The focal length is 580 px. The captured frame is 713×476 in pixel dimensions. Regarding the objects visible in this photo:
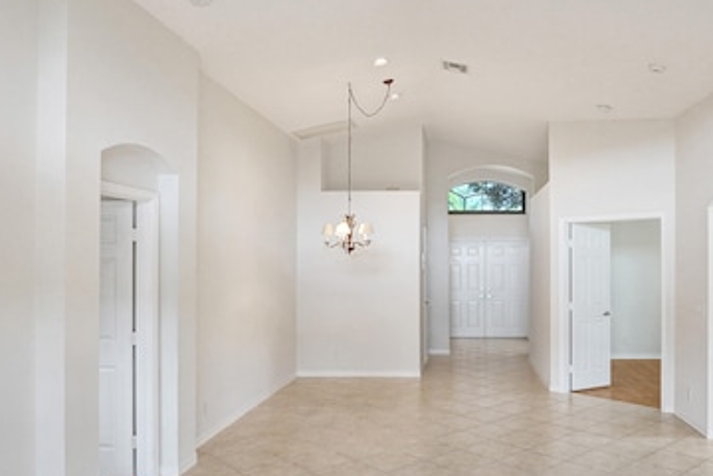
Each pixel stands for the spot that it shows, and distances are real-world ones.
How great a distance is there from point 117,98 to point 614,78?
3.88m

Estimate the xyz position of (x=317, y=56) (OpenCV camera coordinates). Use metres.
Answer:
(-0.29, -1.53, 5.12)

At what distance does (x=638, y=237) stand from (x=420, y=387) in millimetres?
5018

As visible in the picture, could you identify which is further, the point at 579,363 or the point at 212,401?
the point at 579,363

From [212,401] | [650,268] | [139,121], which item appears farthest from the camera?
[650,268]

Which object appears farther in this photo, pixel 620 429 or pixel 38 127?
pixel 620 429

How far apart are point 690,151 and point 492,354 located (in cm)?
580

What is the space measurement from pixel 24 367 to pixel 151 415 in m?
1.43

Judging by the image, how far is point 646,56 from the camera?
168 inches

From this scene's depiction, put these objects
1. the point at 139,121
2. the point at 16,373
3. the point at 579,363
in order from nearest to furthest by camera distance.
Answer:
the point at 16,373
the point at 139,121
the point at 579,363

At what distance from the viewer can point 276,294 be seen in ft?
24.2

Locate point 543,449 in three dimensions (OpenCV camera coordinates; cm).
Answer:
(162, 182, 468)

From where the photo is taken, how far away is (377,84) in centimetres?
619

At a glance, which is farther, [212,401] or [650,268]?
[650,268]

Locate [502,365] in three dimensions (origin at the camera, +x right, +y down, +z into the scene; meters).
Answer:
(2.37, 2.07, 8.95)

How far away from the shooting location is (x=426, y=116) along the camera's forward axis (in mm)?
8075

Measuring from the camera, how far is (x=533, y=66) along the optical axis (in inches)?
197

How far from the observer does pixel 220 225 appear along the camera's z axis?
5.80m

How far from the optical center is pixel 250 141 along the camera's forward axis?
6510 mm

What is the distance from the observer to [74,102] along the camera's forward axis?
335 centimetres

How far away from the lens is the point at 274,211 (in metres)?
7.34

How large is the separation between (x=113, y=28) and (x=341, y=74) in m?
2.38

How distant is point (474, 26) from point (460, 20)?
0.43 ft
